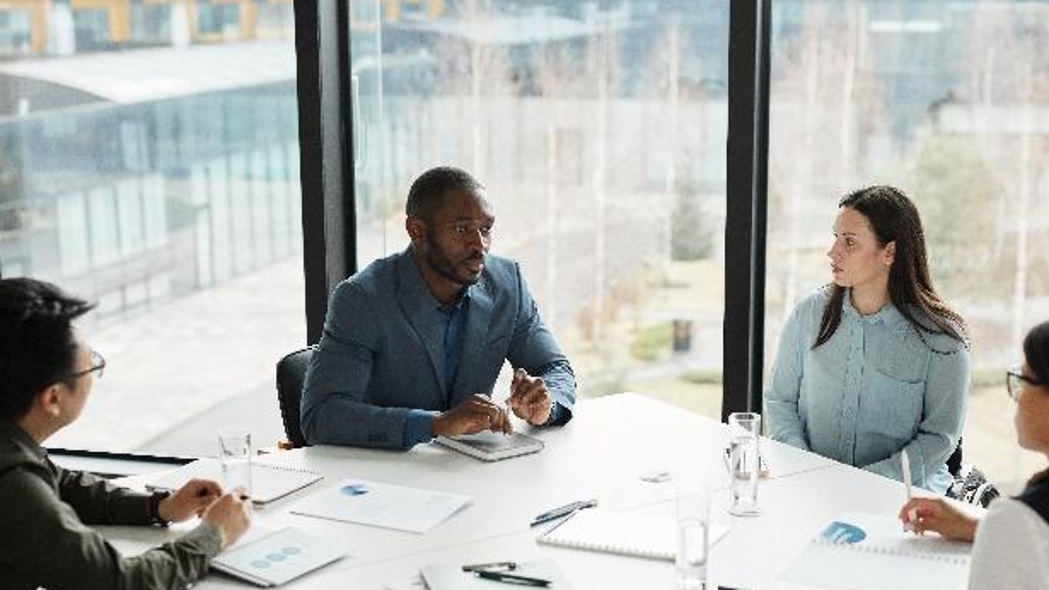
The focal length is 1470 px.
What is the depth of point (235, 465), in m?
2.848
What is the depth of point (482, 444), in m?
3.334
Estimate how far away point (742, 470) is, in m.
2.959
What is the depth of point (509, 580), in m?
2.521
